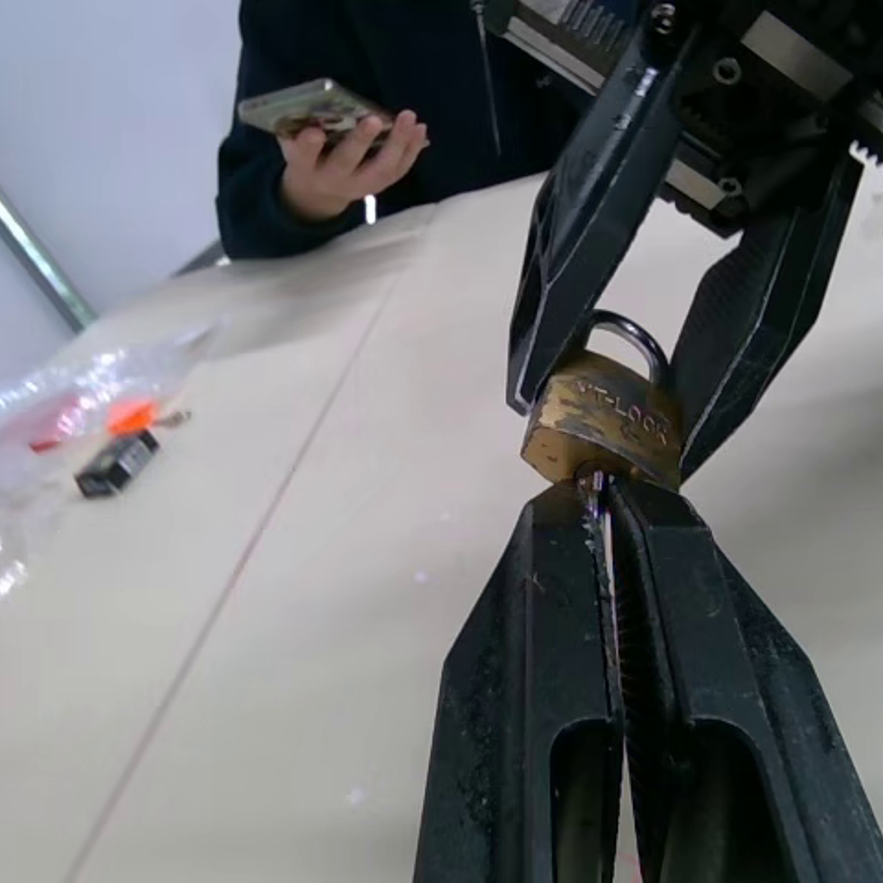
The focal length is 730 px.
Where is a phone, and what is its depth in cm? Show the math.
Pixel: (317, 103)
Edges: (237, 113), (371, 103)
Apparent size = sqrt((371 - 237)^2 + (113 - 103)^2) = 134 px
Actual size ≈ 9.3 cm
Distance = focal length * actual size / apparent size = 730 * 9.3 / 134 = 50.7 cm
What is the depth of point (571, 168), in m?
0.118
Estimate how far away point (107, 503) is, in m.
0.434
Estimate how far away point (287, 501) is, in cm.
37.2
